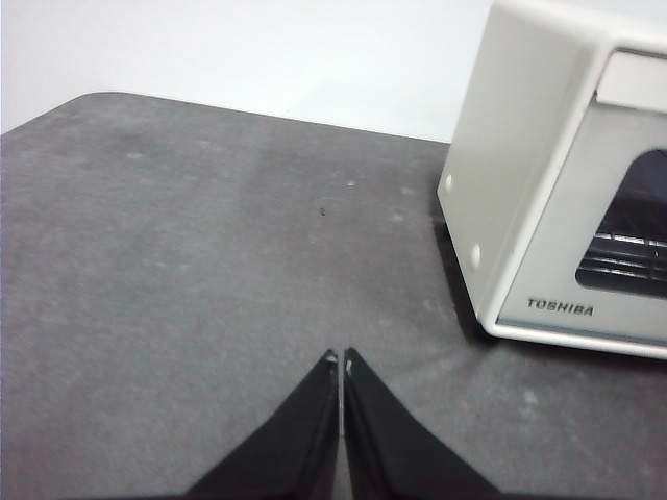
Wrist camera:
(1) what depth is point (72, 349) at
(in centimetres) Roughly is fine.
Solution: 28 centimetres.
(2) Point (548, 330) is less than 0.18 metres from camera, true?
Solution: No.
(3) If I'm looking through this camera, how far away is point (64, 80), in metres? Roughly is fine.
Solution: The camera is 0.67 metres from point (64, 80).
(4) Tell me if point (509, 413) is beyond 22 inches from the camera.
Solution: No.
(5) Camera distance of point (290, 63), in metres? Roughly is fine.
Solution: 0.66 metres.
